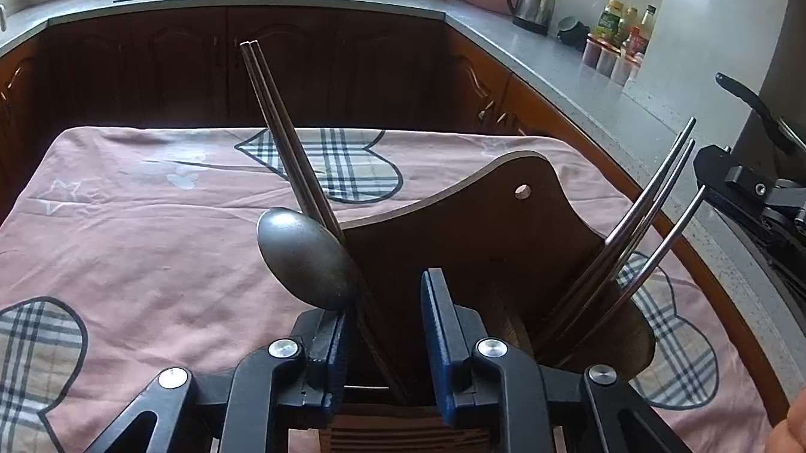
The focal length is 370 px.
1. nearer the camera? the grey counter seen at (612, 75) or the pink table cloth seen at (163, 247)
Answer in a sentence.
Of the grey counter seen at (612, 75) and the pink table cloth seen at (163, 247), the lower depth value goes to the pink table cloth.
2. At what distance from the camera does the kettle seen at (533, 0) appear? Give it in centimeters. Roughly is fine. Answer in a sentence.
The camera sees the kettle seen at (533, 0) at a depth of 117 cm.
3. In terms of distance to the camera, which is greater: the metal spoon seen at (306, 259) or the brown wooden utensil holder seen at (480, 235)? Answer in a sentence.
Out of the metal spoon seen at (306, 259) and the brown wooden utensil holder seen at (480, 235), the one further from the camera is the brown wooden utensil holder.
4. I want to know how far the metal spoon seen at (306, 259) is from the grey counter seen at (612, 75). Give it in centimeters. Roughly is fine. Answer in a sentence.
The straight-line distance between the metal spoon seen at (306, 259) and the grey counter seen at (612, 75) is 108 cm.
